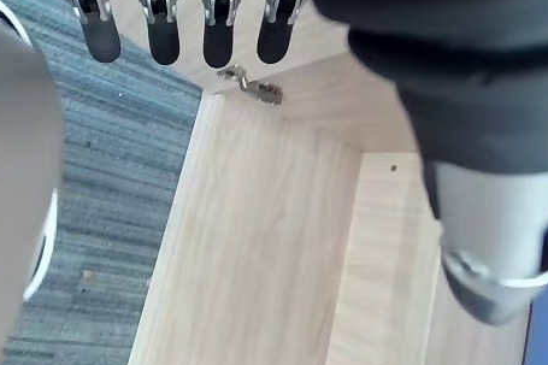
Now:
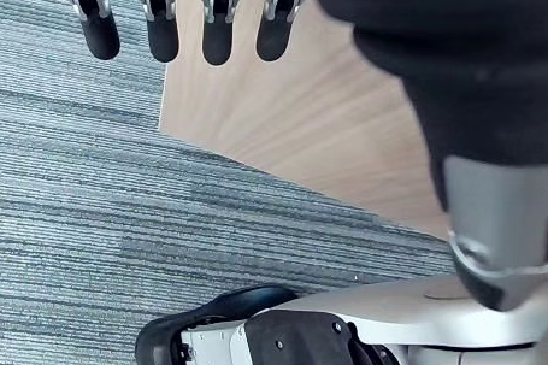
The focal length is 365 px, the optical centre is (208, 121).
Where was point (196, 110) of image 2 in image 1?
out of view
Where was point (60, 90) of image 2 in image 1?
out of view
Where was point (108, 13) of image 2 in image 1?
on the gripper
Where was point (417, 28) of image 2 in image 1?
on the gripper
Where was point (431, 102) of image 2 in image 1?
on the gripper
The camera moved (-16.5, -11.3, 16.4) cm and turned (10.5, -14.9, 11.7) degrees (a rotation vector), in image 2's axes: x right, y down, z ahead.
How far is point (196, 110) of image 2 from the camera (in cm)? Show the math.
In image 1: out of view, so can't triangulate
Estimated depth ≈ 31.2 cm
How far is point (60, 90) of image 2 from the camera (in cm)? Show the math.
In image 1: out of view, so can't triangulate
Estimated depth ≈ 47.9 cm
